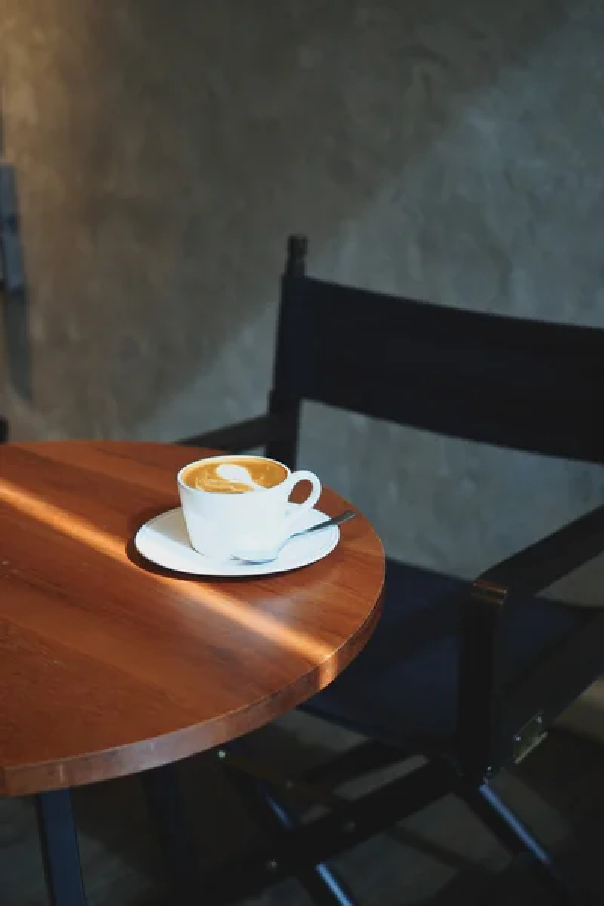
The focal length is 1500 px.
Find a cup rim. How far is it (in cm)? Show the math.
Position in the image: (228, 456)
Edge pixels: (177, 476), (289, 467)
Size in pixels = sqrt((289 - 177)^2 + (476 - 467)^2) = 112 px
True size: about 8.9 cm
Depth = focal length * true size / size in pixels = 1500 * 8.9 / 112 = 119.2 cm
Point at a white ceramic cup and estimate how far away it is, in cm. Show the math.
Position in the image: (242, 511)
Edge pixels: (184, 521), (317, 499)
Size in pixels = sqrt((317 - 184)^2 + (521 - 499)^2) = 135 px
True size: about 10.5 cm
Depth = focal length * true size / size in pixels = 1500 * 10.5 / 135 = 116.7 cm
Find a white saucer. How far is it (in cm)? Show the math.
Position in the image: (186, 559)
Edge pixels: (136, 547), (332, 548)
Size in pixels = sqrt((332 - 136)^2 + (548 - 547)^2) = 196 px
True size: about 15.8 cm
Depth = focal length * true size / size in pixels = 1500 * 15.8 / 196 = 120.9 cm
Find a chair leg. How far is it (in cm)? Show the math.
Position in the image: (284, 823)
Edge pixels: (227, 764), (342, 905)
Size in pixels = sqrt((342 - 227)^2 + (905 - 764)^2) = 182 px
True size: about 19.9 cm
Depth = focal length * true size / size in pixels = 1500 * 19.9 / 182 = 164.0 cm
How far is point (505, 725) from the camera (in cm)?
128.1
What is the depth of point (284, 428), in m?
1.66
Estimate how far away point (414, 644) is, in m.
1.44
